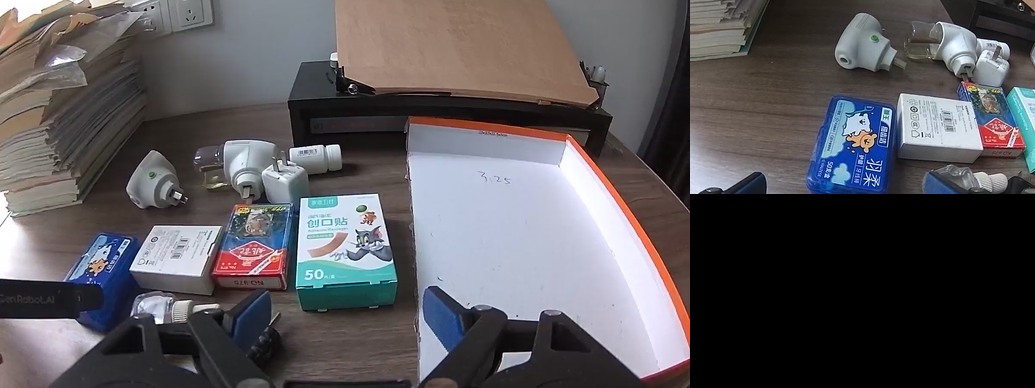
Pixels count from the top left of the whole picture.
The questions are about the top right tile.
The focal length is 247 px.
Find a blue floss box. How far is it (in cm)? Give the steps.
Position in the image: (852, 150)
Opposite edges: (815, 146), (893, 160)
Size in the image = sqrt((893 - 815)^2 + (160 - 146)^2) = 79 px
True size ≈ 5.8 cm
Distance = focal length * true size / size in the image = 247 * 5.8 / 79 = 18.1 cm
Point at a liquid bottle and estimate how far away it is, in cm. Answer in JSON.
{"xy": [922, 51], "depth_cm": 28.3}
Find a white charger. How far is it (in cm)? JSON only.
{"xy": [990, 68], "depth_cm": 24.5}
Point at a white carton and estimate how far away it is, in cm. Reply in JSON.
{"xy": [938, 129], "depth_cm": 20.1}
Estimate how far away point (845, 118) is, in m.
0.197
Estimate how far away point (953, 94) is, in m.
0.263
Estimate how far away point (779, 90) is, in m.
0.259
